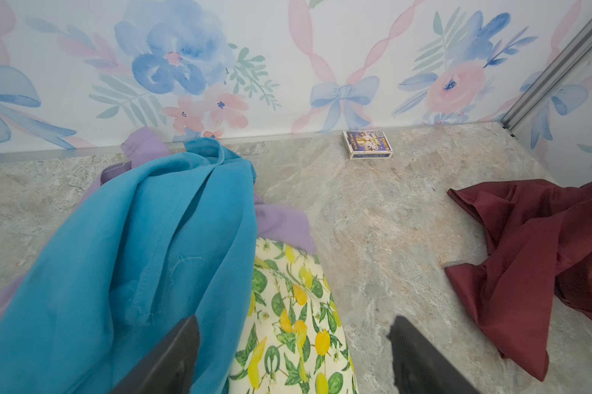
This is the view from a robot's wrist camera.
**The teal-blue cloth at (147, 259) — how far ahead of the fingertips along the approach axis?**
9.1 cm

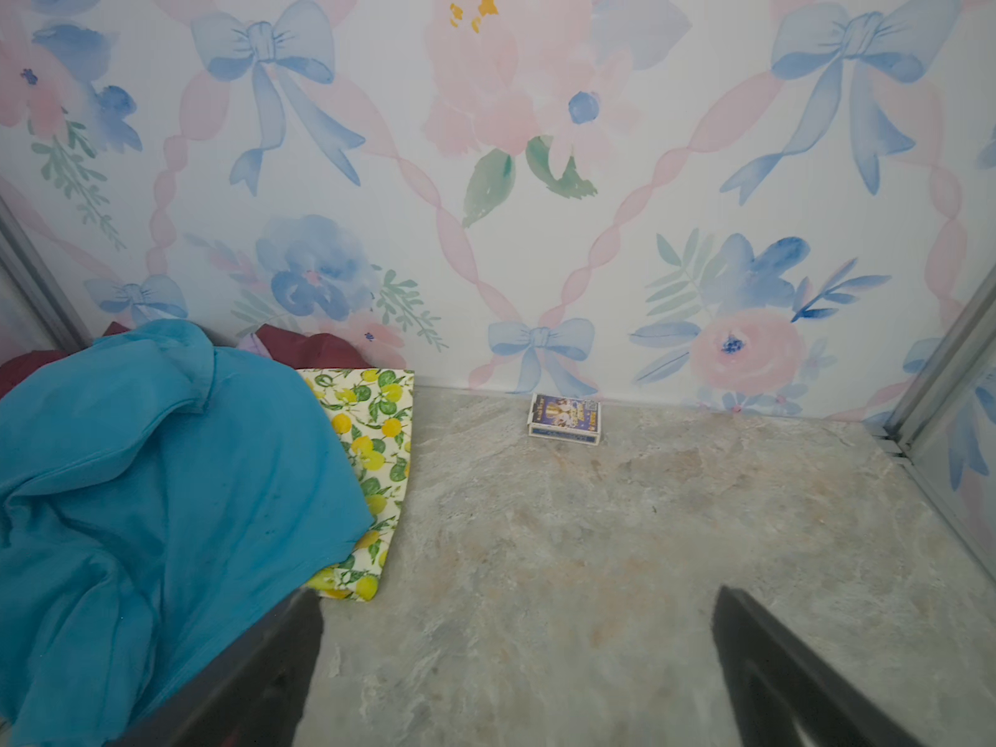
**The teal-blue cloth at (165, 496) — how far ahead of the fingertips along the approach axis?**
20.9 cm

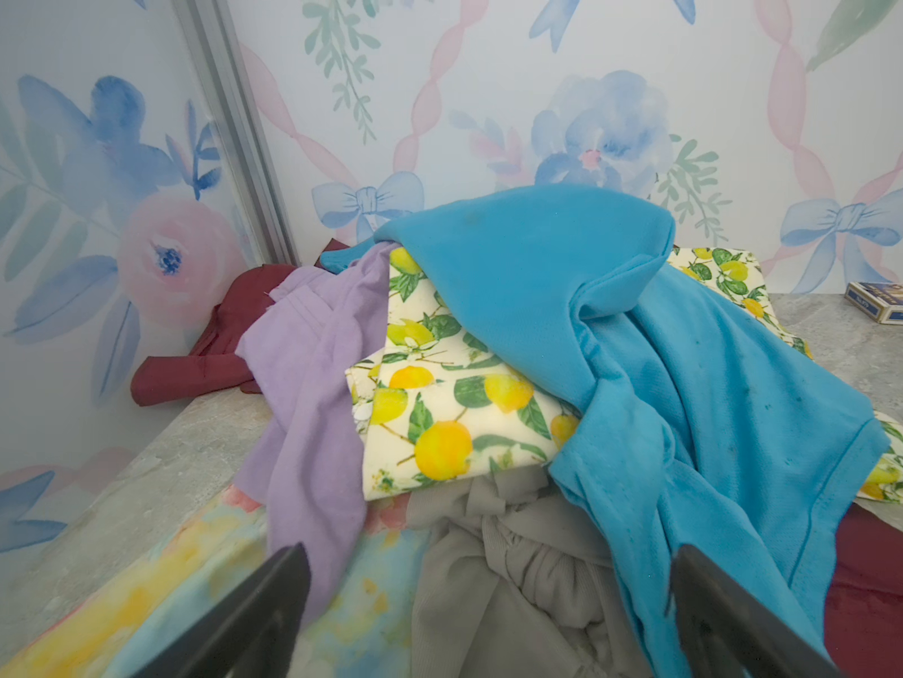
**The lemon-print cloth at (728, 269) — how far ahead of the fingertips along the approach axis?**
29.8 cm

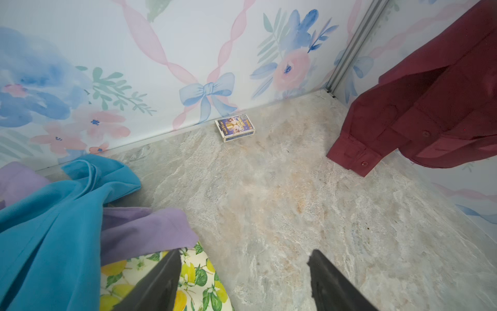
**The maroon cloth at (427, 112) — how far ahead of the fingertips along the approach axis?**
23.7 cm

